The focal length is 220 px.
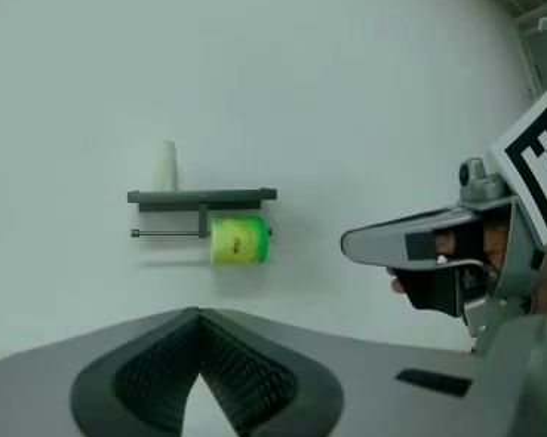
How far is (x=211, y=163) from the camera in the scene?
464mm

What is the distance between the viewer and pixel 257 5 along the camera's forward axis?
18.35 inches

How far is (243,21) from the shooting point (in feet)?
1.502

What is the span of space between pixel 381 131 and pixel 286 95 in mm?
288

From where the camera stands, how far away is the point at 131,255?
420 millimetres

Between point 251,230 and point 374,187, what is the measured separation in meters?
0.381

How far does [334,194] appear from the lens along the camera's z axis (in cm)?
57.2

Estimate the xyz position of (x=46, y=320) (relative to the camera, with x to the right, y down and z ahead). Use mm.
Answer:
(-546, 285, 350)

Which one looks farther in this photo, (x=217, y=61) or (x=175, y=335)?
(x=217, y=61)

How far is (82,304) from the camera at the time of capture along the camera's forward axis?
1.265ft

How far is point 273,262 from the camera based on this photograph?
1.757 ft

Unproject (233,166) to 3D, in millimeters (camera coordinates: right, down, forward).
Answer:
(-85, -115, 482)

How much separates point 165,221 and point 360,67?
0.667 metres

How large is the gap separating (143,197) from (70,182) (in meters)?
0.223

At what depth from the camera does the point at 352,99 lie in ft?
1.869

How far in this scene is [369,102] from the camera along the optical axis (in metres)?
0.589

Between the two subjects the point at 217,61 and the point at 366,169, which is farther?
the point at 366,169

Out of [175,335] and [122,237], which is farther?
[122,237]

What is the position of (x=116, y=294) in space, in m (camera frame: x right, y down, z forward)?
(-0.347, 0.185, 0.415)

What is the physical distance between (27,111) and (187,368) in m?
0.659

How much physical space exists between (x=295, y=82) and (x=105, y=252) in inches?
24.03
